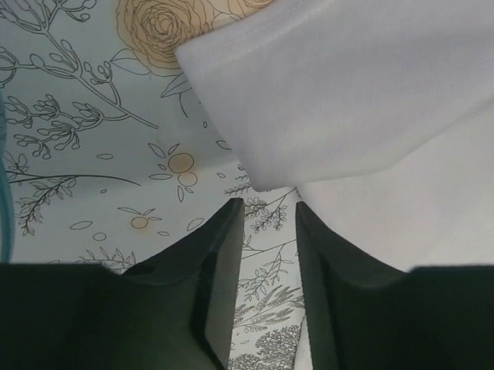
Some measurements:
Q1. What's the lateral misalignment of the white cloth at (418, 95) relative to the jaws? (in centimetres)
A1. Around 7.3 centimetres to the right.

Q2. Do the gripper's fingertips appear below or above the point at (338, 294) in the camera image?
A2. In the camera image, the gripper's fingertips are above the point at (338, 294).

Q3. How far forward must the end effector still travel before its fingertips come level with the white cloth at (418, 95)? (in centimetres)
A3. 5.0 centimetres.

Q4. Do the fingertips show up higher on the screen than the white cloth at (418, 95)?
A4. No.

